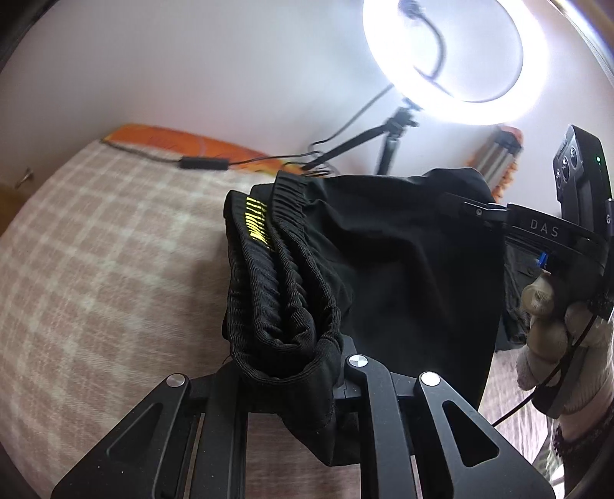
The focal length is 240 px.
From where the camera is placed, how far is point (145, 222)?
0.19m

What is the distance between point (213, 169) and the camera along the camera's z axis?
11.33 inches

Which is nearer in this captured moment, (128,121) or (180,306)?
(180,306)

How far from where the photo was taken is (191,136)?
34.2 centimetres

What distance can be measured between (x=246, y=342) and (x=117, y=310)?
0.13m

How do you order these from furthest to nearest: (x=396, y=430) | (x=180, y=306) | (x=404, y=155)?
(x=404, y=155), (x=180, y=306), (x=396, y=430)

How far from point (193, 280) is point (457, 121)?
372 millimetres

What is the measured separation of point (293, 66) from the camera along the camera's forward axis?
275mm

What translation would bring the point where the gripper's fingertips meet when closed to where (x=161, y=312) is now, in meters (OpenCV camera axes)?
(-0.106, 0.009, 0.021)

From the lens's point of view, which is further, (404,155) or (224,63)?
(404,155)

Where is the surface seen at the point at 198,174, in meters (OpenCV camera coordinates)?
(-0.134, -0.103, 0.272)

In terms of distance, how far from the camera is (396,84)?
22.8cm

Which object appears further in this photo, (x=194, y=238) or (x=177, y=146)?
(x=177, y=146)

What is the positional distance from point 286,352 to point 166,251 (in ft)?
0.55

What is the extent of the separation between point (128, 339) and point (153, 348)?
21 millimetres

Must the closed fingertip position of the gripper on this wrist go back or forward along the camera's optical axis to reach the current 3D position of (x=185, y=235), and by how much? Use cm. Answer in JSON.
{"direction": "forward", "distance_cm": 7.4}

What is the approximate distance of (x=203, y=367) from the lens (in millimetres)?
138

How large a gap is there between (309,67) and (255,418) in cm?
42.2

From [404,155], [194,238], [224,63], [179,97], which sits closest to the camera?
[194,238]

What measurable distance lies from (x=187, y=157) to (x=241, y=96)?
0.463 feet

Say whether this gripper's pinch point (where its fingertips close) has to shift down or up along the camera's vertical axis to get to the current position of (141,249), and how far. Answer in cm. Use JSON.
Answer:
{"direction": "up", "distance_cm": 3.9}

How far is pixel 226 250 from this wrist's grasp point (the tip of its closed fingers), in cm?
11.5

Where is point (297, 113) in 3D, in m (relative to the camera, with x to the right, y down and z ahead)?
(-0.008, -0.228, 0.335)

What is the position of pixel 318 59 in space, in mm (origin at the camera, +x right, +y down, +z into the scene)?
(25, -292, 265)

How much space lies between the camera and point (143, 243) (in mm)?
180

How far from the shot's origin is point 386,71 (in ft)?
0.71

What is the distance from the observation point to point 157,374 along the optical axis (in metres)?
0.12
